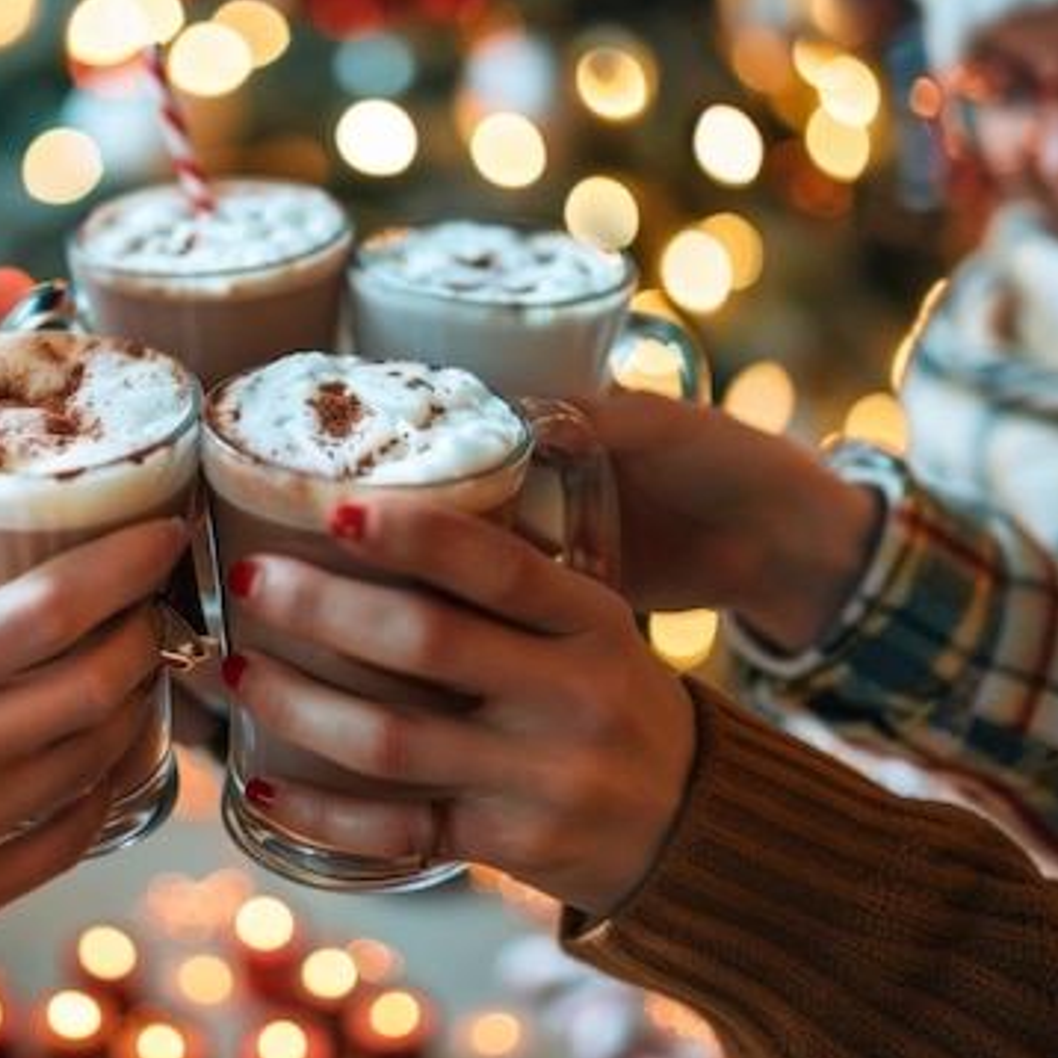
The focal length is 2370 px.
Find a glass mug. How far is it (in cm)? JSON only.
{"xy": [291, 506], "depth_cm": 57.5}
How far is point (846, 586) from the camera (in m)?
0.765
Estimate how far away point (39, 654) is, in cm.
53.3
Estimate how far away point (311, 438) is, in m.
0.588
